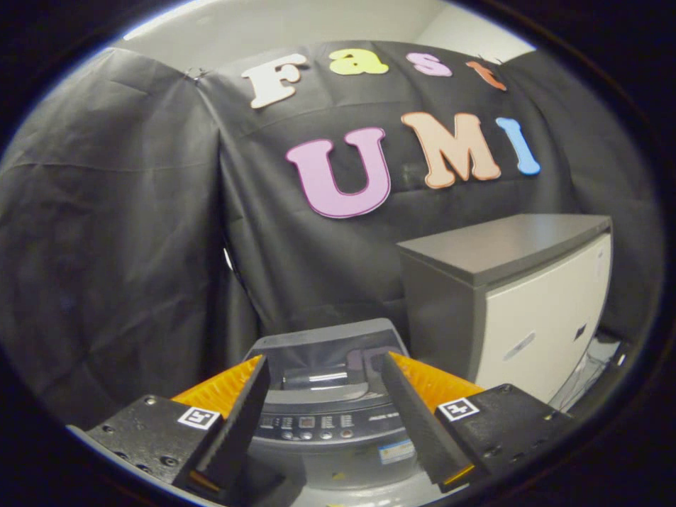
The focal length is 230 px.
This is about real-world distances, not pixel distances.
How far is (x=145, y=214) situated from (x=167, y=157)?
0.226 meters

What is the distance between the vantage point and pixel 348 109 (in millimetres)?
610

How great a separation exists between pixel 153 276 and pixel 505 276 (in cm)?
58.4

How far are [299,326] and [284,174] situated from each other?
0.579 m

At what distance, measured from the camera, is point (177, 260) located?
44.2 centimetres

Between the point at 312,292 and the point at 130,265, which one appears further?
the point at 312,292

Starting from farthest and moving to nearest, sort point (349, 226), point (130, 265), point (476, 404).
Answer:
point (349, 226), point (130, 265), point (476, 404)

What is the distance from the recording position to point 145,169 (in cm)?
39.2

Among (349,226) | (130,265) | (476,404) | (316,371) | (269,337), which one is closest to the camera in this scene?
(476,404)

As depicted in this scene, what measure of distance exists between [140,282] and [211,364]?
286mm

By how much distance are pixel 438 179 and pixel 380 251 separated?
31.3 centimetres

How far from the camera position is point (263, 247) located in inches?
27.31

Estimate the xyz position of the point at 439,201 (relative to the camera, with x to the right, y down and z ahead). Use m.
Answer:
(0.314, -0.185, 0.655)

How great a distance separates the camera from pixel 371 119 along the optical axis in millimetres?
611

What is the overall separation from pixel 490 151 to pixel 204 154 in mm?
948

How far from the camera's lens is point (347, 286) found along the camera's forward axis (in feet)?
2.387

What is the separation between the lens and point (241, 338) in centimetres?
59.0

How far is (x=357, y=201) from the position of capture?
67.6 centimetres

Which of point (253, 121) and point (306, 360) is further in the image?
point (253, 121)

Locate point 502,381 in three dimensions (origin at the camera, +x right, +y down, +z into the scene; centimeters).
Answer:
(23.5, 19.9, 21.2)

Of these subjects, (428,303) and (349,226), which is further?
(349,226)

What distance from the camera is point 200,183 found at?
0.549 metres

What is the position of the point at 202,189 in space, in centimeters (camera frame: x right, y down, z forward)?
(-37.8, -21.2, 55.3)
